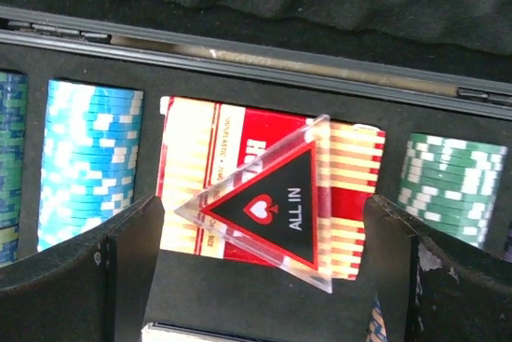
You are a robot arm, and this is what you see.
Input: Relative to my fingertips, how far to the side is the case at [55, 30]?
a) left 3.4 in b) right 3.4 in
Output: a) left 3.4 in
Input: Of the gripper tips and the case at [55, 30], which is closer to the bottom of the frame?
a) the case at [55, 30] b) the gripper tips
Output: b) the gripper tips
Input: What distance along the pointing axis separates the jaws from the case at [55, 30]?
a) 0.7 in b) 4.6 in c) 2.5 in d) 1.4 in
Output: c) 2.5 in
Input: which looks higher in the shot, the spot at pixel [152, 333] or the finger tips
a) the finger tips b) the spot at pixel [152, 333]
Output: a) the finger tips
